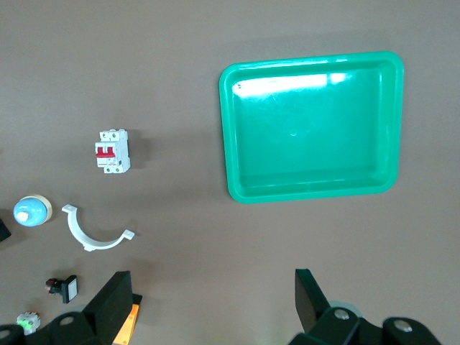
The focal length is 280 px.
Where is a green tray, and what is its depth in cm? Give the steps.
Location: (312, 123)
Endpoints: (223, 135), (400, 120)
Size in the image = √((400 − 223)² + (135 − 120)²) = 178 px
Actual size ≈ 33.7 cm
Distance = focal length × actual size / size in the image = 280 × 33.7 / 178 = 53.0 cm
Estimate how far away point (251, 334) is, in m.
0.67
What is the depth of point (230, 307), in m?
0.65
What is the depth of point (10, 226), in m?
0.59
